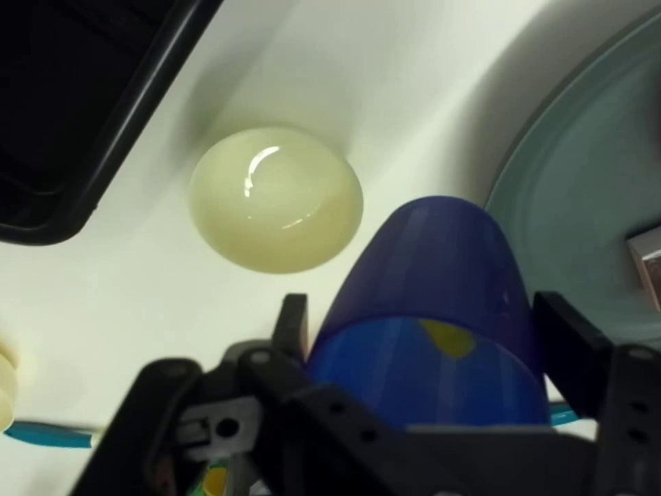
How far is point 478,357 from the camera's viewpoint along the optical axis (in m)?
0.124

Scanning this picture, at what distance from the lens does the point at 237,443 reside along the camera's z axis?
0.382ft

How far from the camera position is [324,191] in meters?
0.258

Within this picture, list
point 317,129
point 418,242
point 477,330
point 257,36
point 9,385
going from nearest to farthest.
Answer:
point 477,330
point 418,242
point 257,36
point 317,129
point 9,385

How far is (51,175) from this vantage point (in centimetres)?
26.6

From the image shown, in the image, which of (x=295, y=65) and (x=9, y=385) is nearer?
(x=295, y=65)

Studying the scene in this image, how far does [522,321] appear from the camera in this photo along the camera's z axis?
0.476 feet

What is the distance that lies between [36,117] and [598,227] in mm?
308

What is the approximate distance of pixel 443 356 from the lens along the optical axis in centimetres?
12.2

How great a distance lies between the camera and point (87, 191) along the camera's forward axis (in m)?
0.240

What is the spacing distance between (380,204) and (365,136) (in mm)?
44

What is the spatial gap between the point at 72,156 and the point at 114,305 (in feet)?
0.360

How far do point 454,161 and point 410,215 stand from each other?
0.105 m

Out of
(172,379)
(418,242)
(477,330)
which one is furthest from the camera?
(418,242)

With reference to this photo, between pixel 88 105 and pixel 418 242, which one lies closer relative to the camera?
pixel 418 242

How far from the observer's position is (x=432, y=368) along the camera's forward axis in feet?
0.391

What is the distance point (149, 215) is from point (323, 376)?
0.642 ft

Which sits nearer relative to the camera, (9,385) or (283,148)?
(283,148)

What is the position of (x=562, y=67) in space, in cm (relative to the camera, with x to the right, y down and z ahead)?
(11.1, -8.6, 24.5)

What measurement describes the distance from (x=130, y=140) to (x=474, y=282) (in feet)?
0.538

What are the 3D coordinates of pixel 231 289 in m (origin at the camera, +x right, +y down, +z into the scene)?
(-0.064, 0.027, 0.325)

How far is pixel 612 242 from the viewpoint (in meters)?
0.302

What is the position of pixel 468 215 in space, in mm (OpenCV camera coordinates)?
(49, -12, 180)
